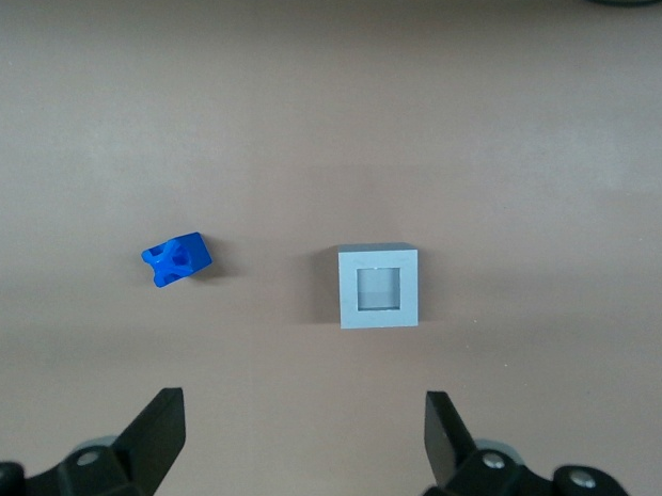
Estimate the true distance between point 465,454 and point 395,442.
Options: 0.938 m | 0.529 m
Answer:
0.529 m
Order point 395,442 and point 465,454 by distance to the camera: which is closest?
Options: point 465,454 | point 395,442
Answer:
point 465,454
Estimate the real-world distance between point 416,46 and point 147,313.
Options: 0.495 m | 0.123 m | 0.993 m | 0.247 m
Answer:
0.495 m
